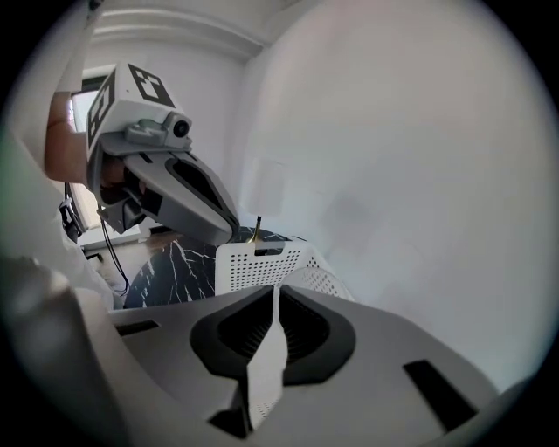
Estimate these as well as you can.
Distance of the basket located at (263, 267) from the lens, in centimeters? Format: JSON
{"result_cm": 35.9}
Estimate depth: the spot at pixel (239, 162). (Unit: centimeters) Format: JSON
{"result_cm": 112.0}
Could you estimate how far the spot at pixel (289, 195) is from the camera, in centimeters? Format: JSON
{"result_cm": 73.0}
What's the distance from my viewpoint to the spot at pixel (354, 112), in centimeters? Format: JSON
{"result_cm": 39.1}
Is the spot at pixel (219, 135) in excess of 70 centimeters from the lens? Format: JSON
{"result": true}
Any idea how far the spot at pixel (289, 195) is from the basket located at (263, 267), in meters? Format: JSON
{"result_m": 0.473}
